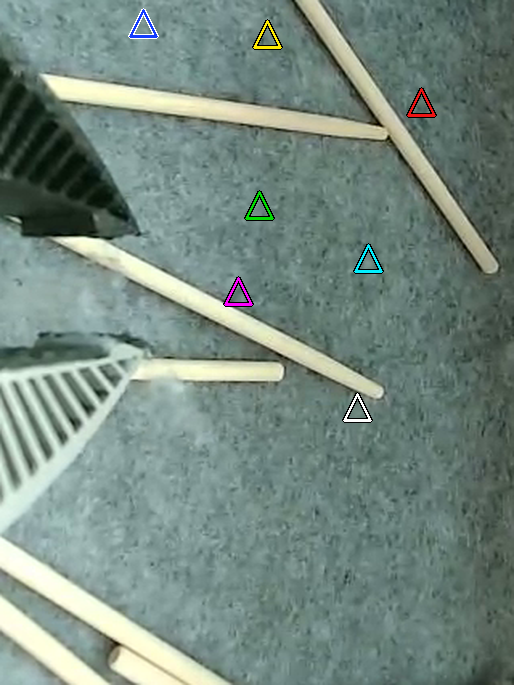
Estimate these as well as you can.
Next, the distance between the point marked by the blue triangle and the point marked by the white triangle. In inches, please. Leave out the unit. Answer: 5.0
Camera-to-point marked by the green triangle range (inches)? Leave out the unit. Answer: 8.0
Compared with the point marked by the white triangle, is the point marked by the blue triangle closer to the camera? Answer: yes
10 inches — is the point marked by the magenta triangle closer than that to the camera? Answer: yes
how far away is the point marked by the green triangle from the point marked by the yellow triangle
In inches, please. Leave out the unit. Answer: 1.9
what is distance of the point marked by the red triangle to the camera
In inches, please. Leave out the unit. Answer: 8.7
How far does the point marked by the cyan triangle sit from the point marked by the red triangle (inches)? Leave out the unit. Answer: 2.0
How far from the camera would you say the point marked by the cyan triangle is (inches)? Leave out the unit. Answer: 8.7
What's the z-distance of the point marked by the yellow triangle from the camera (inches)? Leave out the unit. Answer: 7.7
